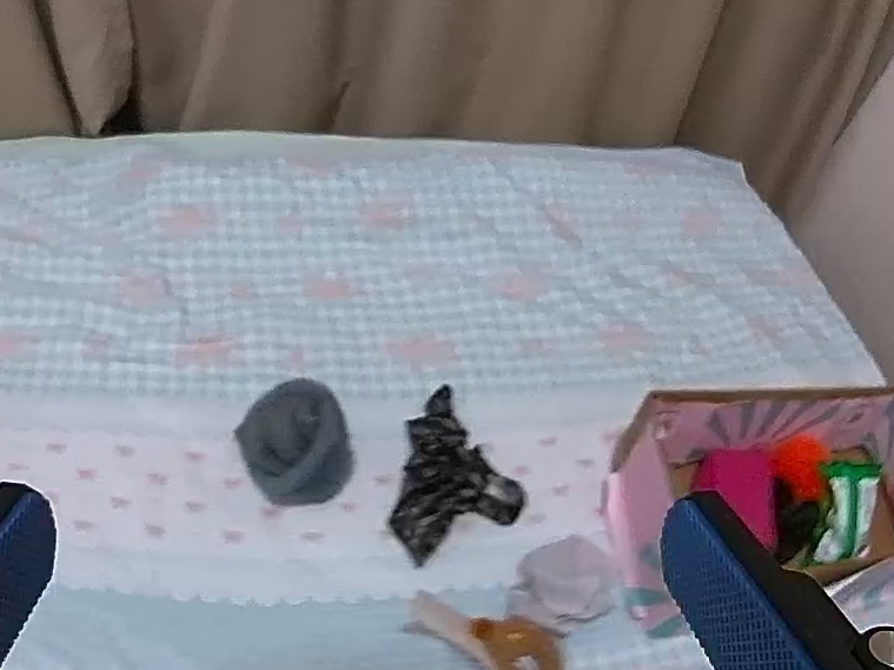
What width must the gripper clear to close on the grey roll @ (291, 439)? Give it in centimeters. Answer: 8.6 cm
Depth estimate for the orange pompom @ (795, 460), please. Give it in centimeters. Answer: 57.0 cm
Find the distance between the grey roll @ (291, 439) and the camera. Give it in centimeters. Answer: 55.9 cm
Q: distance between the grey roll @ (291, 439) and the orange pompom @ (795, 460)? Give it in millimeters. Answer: 459 mm
